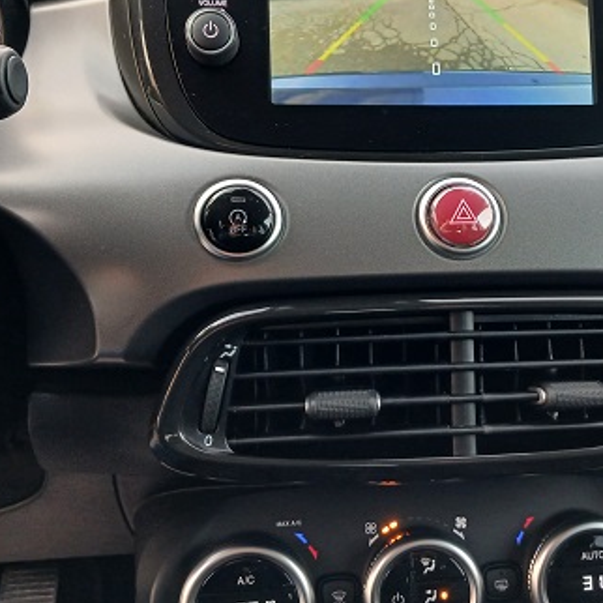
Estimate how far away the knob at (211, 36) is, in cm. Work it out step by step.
Opposite edges: (211, 7), (211, 65)
Physical size ~ 2.6 cm
Size in the image = 65 - 7 = 58 px
Focal length ~ 880 px
Distance from the camera = focal length * physical size / size in the image = 880 * 2.6 / 58 = 39.4 cm
